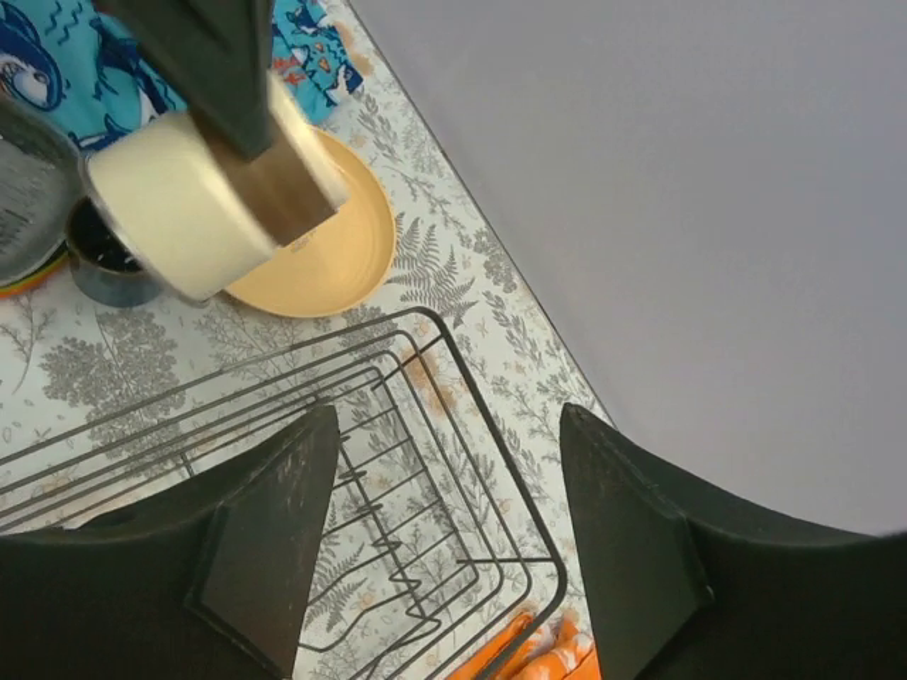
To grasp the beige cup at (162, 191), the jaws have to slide left.
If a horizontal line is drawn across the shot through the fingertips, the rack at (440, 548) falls below it.
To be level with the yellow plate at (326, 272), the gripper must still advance 11.9in.
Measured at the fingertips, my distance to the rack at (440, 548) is 15.2in.
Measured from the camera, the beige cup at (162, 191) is 8.3in away.
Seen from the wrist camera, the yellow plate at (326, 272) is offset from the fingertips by 4.7in to the left.
